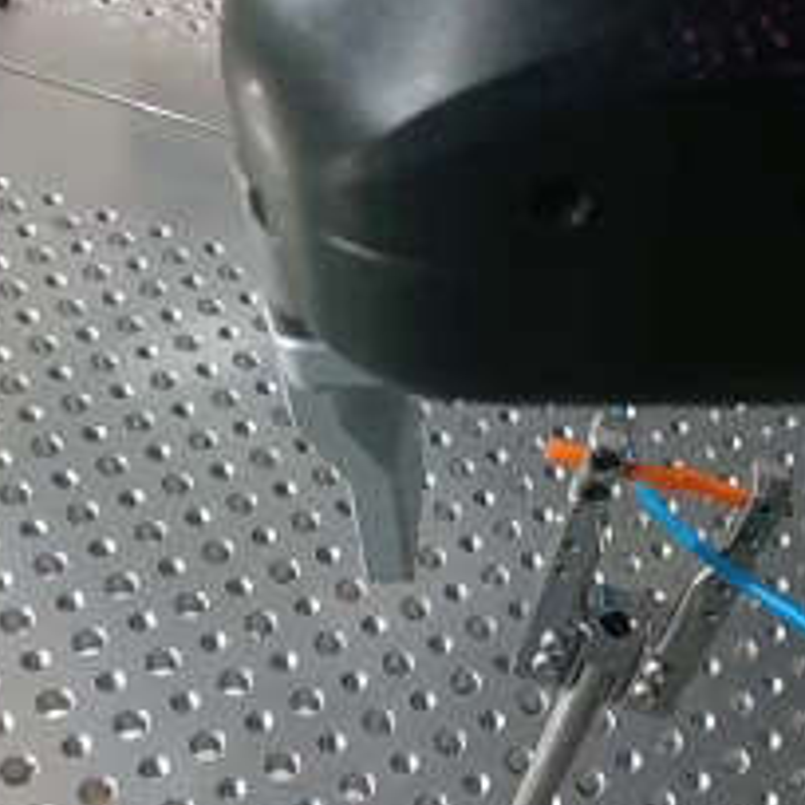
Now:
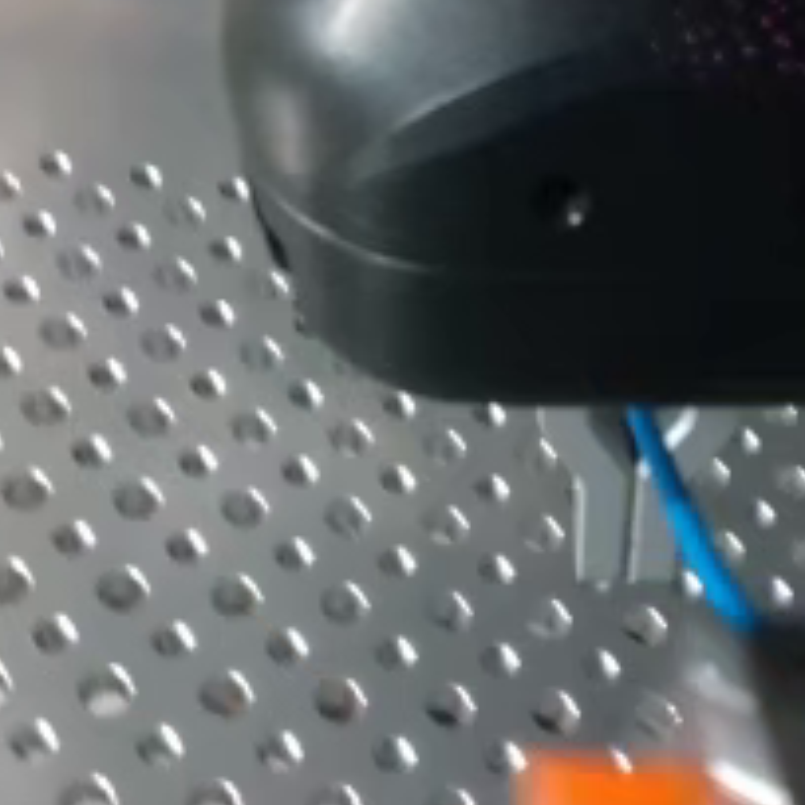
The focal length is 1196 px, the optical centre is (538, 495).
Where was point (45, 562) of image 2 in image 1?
[330, 515]
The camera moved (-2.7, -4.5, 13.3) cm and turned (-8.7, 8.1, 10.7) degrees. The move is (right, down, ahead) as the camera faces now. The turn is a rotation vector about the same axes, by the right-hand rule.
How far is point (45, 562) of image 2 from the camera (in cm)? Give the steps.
Match in image 1: (330, 515)
Lens distortion: small
With the camera's turn undone = (330, 515) rotated by (8.7, -8.1, -10.7) degrees = (139, 387)
Shift in y = 387 − 562 = -175 px
Pixels from centre = 387 − 495 = -108 px
Depth = (focal length × move down − pixels from centre × move ahead) ÷ shift = (1196 × (-4.5) − (-108) × 13.3) ÷ (-175) = (-5382 − (-1436.4)) ÷ (-175) = -3945.6 ÷ (-175) = 22.5 cm
